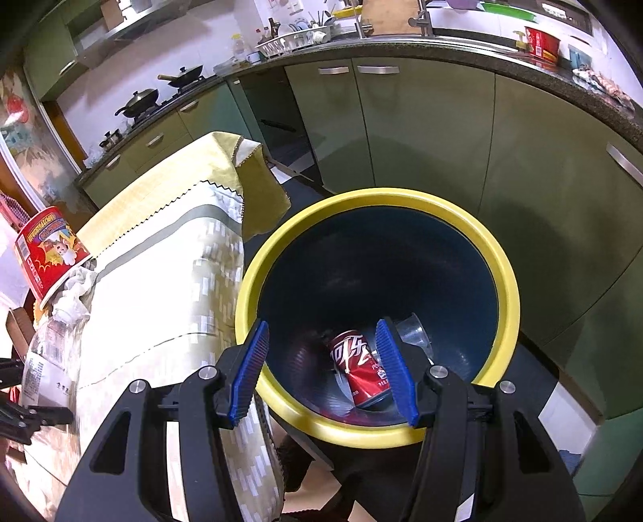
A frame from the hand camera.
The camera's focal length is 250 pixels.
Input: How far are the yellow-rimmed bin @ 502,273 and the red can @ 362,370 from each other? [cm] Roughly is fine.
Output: 22
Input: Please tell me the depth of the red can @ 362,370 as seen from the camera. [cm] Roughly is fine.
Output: 31
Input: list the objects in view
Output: Gripper, bin, soda can, clear plastic item, red container, clear bottle, tablecloth, green cabinets, counter, faucet, dish rack and pans.
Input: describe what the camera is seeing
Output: A black gripper with blue fingertips is over a dark bin in a kitchen with green cabinets, and a cloth-covered table is on the left.
